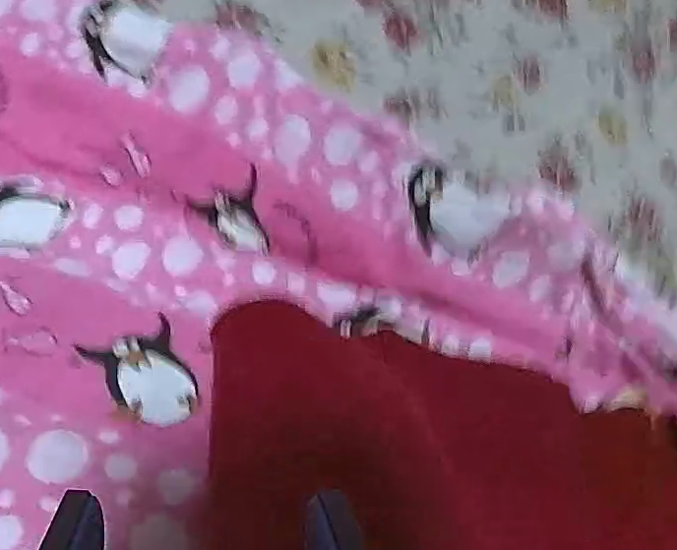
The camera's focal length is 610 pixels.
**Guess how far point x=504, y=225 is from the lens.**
approximately 29.5 cm

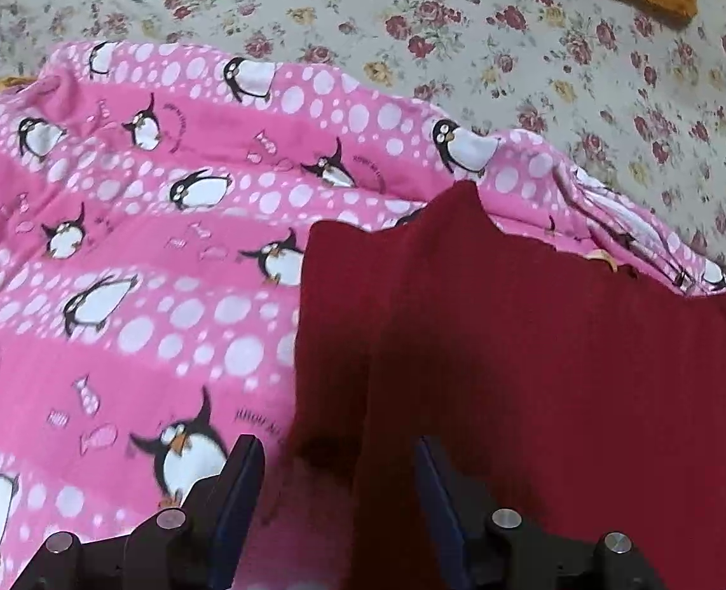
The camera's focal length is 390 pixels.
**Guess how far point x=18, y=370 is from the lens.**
approximately 15.8 cm

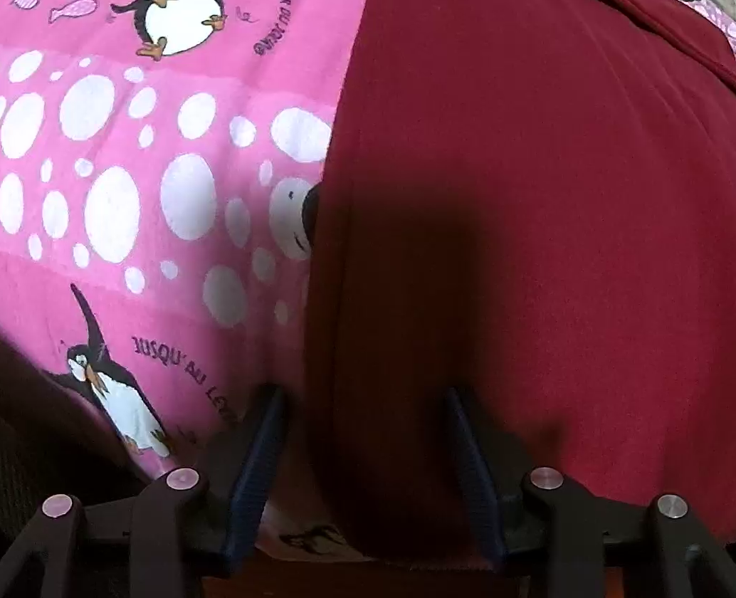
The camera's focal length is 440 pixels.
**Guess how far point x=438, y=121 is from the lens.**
approximately 12.3 cm

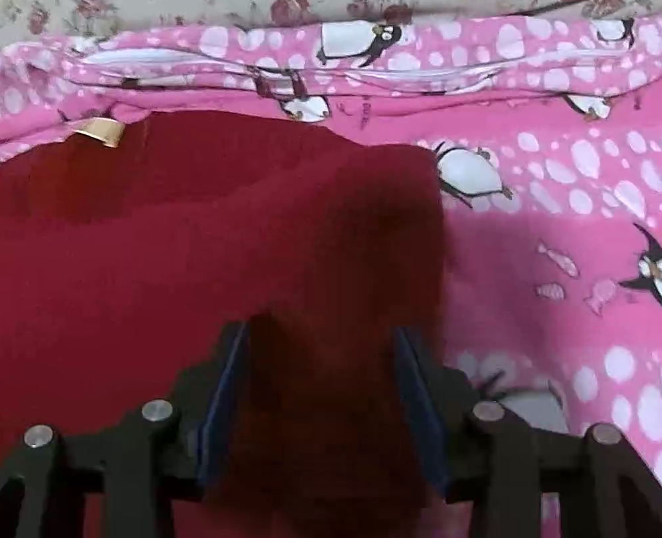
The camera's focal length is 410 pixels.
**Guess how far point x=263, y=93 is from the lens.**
approximately 23.6 cm

